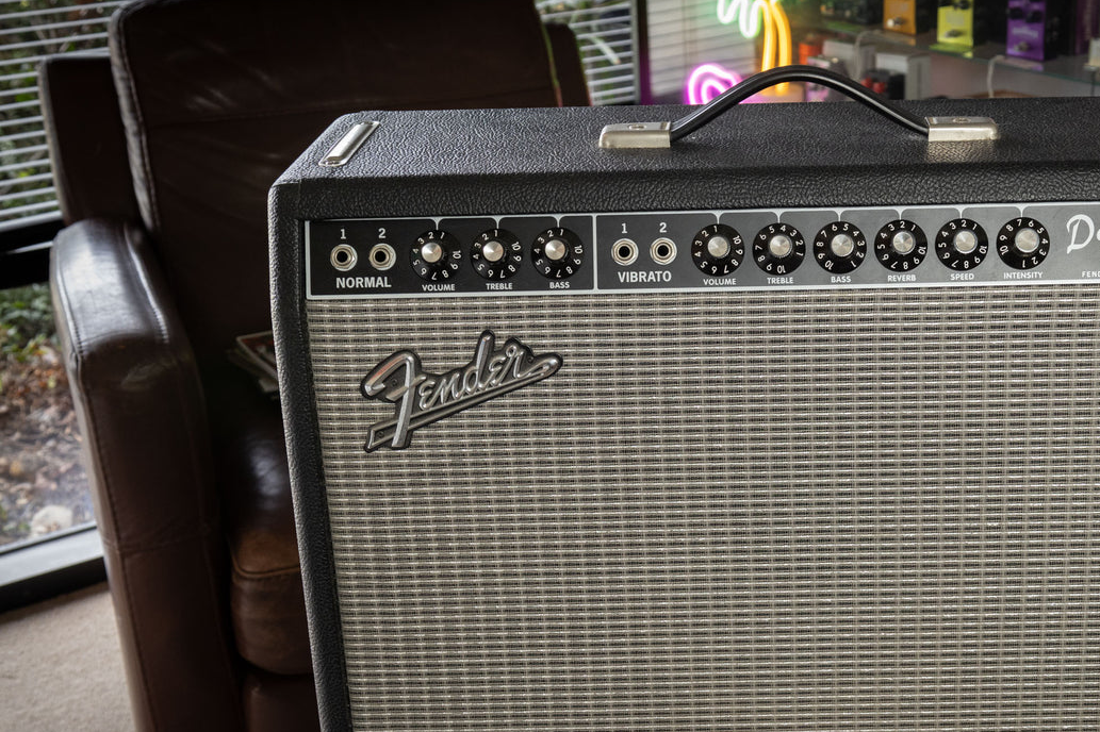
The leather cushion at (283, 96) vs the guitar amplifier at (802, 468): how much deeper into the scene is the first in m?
1.21 metres
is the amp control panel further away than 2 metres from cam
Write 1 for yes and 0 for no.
0
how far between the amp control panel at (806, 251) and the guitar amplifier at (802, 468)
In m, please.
0.13 metres
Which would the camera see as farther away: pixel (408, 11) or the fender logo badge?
Pixel (408, 11)
